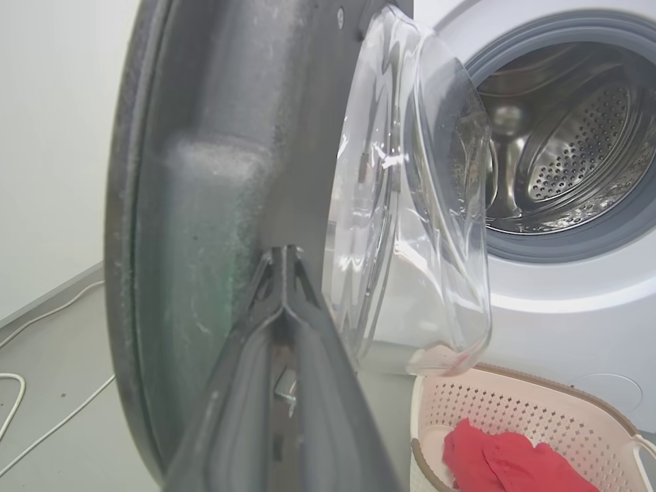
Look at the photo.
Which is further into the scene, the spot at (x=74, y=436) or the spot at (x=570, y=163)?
spot at (x=570, y=163)
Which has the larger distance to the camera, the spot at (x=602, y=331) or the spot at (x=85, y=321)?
spot at (x=85, y=321)
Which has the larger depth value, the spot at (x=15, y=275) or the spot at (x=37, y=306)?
spot at (x=37, y=306)
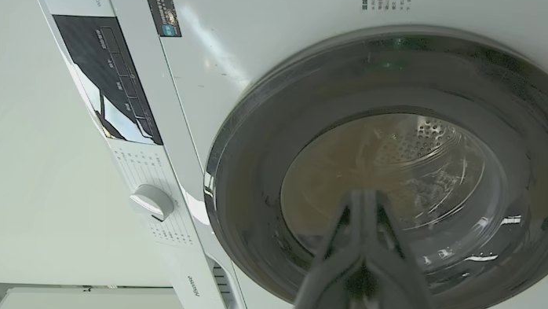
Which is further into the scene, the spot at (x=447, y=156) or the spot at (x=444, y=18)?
spot at (x=447, y=156)
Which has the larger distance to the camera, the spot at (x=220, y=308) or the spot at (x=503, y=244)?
spot at (x=220, y=308)
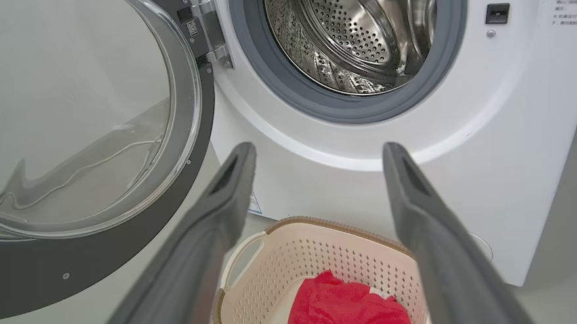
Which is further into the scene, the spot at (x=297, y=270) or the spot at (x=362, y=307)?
spot at (x=297, y=270)
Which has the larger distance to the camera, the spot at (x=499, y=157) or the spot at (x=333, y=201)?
spot at (x=333, y=201)
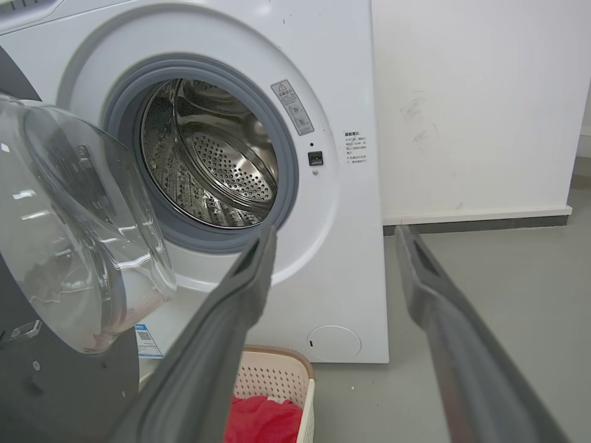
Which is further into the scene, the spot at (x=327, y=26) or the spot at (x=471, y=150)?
spot at (x=471, y=150)
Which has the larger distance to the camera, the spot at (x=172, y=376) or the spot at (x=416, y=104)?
spot at (x=416, y=104)
